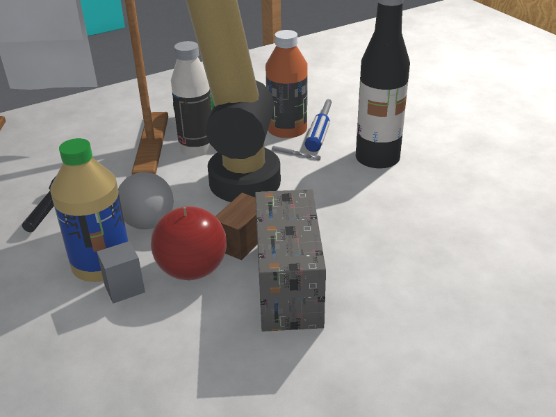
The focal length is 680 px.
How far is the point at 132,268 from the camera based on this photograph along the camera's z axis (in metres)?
0.690

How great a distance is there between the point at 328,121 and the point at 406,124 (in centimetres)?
11.8

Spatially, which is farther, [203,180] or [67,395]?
[203,180]

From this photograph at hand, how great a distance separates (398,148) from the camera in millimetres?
891

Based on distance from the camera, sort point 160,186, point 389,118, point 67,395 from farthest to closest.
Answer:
1. point 389,118
2. point 160,186
3. point 67,395

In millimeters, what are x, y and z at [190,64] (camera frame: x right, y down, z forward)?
(-111, -183, 859)

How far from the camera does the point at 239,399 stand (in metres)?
0.603

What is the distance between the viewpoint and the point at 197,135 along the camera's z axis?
0.910 meters

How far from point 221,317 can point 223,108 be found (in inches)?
9.37

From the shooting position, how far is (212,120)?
0.778 meters

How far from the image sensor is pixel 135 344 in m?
0.658

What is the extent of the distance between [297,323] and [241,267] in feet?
0.364

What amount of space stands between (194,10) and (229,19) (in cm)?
3.8

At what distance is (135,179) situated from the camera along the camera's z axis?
0.768 meters

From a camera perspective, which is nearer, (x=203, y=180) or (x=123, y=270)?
(x=123, y=270)

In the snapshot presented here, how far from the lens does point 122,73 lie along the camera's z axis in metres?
2.823

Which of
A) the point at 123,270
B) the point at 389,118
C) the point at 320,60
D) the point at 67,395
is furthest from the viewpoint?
the point at 320,60

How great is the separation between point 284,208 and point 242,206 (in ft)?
0.255

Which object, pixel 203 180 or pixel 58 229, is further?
pixel 203 180

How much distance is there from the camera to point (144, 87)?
892 millimetres

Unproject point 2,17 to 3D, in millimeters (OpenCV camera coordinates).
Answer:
(-335, -233, 824)

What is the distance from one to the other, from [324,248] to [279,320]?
0.136m

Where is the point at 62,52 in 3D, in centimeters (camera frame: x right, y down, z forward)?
(-27.9, -20.2, 87.7)
